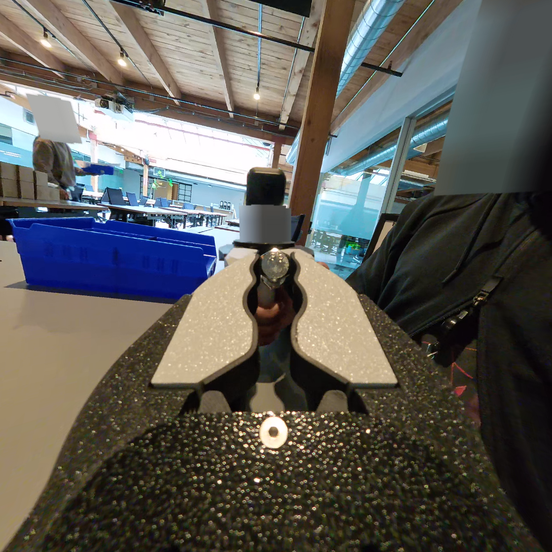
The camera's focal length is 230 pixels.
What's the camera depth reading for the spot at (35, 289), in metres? Estimated at 0.365 metres.
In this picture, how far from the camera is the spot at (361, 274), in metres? 0.435 metres from the camera.
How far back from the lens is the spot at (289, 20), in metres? The spot at (289, 20) sits about 2.946 metres away.
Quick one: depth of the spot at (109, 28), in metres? Its depth is about 3.663 metres.
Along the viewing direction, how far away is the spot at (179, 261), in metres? Estimated at 0.395 metres.
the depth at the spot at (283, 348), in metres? The depth is 0.325 metres.
